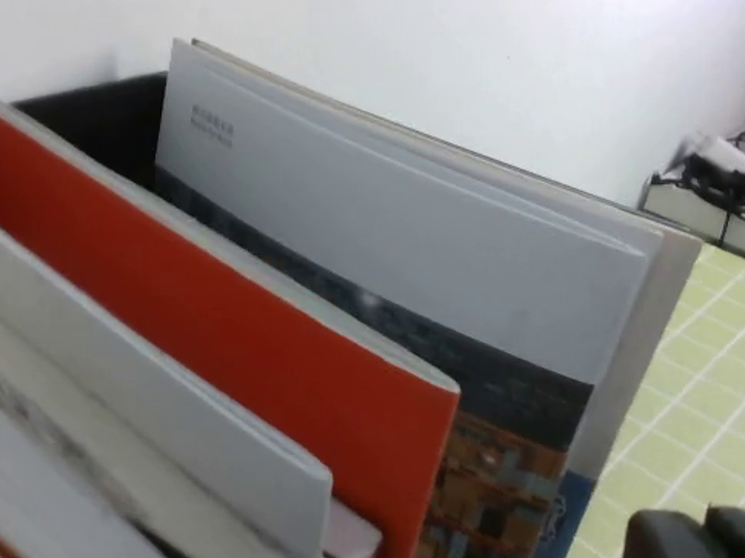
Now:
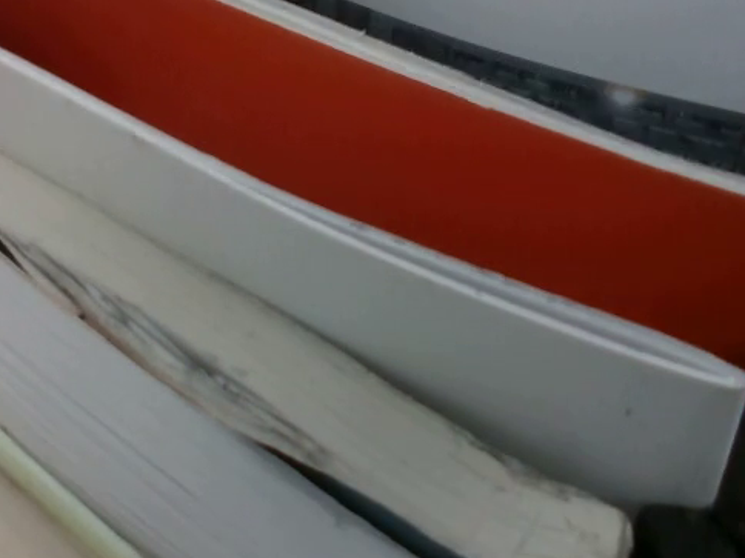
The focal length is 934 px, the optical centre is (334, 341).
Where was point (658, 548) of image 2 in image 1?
on the gripper
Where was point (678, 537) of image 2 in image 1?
on the gripper
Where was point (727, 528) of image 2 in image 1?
on the gripper
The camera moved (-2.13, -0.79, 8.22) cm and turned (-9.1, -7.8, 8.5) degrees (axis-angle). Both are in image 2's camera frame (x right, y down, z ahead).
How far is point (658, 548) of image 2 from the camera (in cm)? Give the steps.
In image 1: it moves with the camera, so can't triangulate
Estimated depth ≈ 10.1 cm
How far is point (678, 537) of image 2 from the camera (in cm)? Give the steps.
In image 1: it moves with the camera, so can't triangulate
Estimated depth ≈ 10.3 cm
